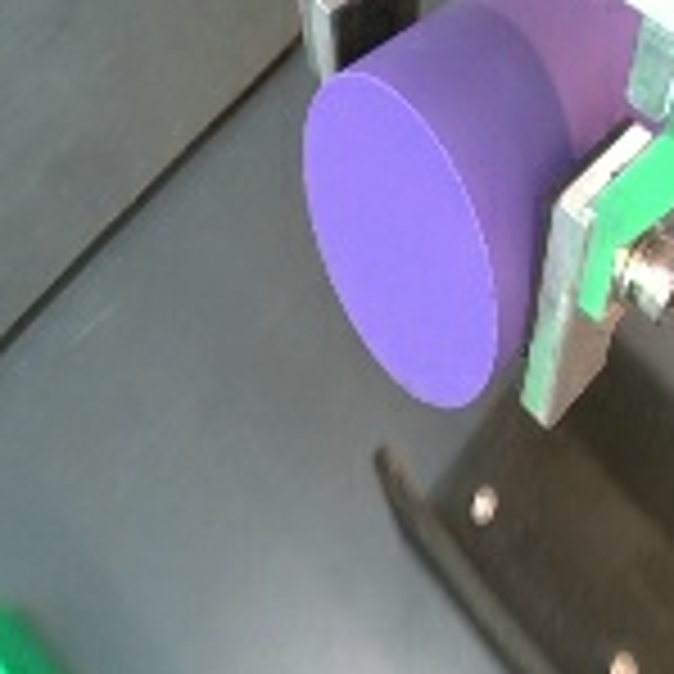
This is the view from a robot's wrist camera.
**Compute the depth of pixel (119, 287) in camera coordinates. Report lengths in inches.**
15.5 inches

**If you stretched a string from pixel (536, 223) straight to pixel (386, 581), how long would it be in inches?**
8.1 inches

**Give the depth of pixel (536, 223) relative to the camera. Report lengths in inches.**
4.9 inches

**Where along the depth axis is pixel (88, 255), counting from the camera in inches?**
16.0 inches

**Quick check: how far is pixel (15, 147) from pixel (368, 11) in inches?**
11.4 inches

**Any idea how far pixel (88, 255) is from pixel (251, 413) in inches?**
4.9 inches

